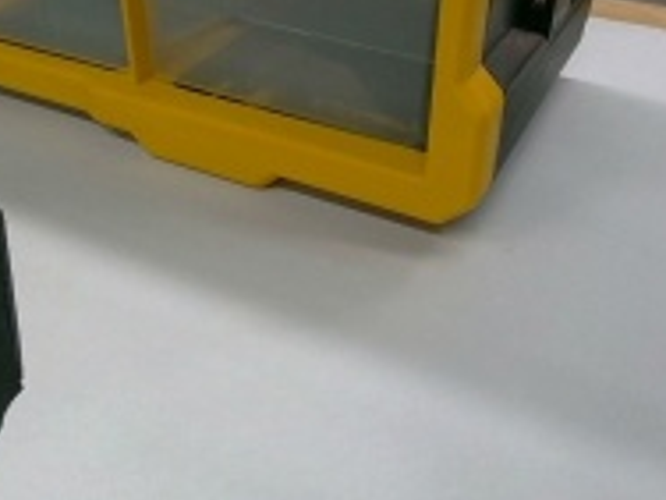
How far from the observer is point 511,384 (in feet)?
0.66

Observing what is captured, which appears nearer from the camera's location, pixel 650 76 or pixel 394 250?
pixel 394 250

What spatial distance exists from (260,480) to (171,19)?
0.17 m

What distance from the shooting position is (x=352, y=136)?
10.00 inches

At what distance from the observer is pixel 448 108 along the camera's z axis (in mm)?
220

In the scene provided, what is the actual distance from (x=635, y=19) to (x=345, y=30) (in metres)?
0.28

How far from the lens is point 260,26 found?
253mm

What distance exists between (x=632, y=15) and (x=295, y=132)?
298 mm

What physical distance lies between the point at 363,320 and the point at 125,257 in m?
0.08

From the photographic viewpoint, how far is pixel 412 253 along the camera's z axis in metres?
0.24

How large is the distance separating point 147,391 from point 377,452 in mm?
60

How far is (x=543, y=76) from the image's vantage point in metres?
0.28

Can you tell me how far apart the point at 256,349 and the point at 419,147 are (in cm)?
8.4

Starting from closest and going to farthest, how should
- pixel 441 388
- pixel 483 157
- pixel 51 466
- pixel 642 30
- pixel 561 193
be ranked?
pixel 51 466 < pixel 441 388 < pixel 483 157 < pixel 561 193 < pixel 642 30

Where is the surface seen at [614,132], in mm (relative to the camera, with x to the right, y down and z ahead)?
(111, -46, 305)

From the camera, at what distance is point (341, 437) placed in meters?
0.19

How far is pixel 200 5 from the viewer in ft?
0.85

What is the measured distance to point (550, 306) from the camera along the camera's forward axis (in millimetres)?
224

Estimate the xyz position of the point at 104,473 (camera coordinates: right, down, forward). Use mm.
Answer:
(-52, 50, 177)

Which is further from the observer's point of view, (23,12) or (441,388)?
(23,12)

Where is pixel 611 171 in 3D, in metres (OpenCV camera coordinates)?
(0.100, -0.029, 0.282)

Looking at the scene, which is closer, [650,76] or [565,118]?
[565,118]

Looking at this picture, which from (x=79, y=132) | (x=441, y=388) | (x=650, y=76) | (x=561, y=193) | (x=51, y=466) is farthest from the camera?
(x=650, y=76)
